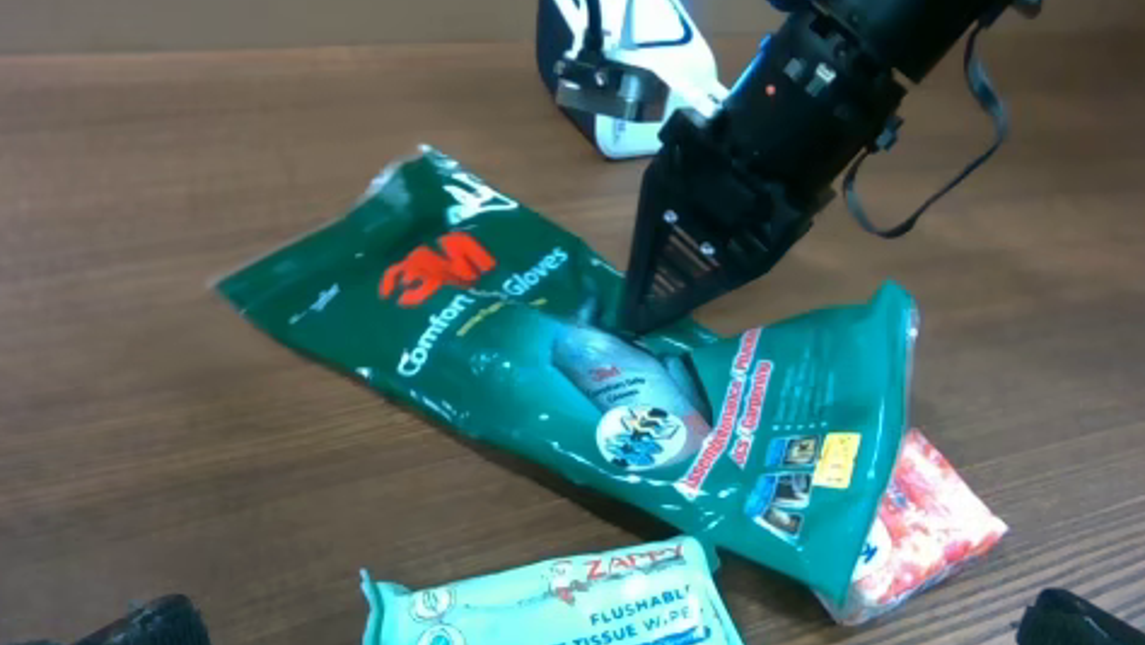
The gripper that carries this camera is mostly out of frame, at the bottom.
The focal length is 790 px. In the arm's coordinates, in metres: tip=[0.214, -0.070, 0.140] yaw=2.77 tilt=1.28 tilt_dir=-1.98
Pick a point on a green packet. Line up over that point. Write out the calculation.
Green packet: pixel (436, 295)
Going straight down, the gripper lands: below the picture
Gap right in the picture ≈ -0.064 m
Gap up in the picture ≈ 0.234 m
Picture right, in the arm's axes = (cos(yaw), sin(yaw)) = (cos(2.77), sin(2.77)) = (-0.932, 0.363)
Picture up, in the arm's axes = (-sin(yaw), cos(yaw)) = (-0.363, -0.932)
Move = gap right × picture right + gap up × picture up = -0.064 × (-0.932, 0.363) + 0.234 × (-0.363, -0.932) = (-0.025, -0.241) m
Target = tip + move = (0.214, -0.070) + (-0.025, -0.241) = (0.189, -0.311) m
Length of the move = √((-0.025)² + (-0.241)²) = 0.242 m
Already lined up (within 0.02 m)? 0.242 ≥ 0.02, so no
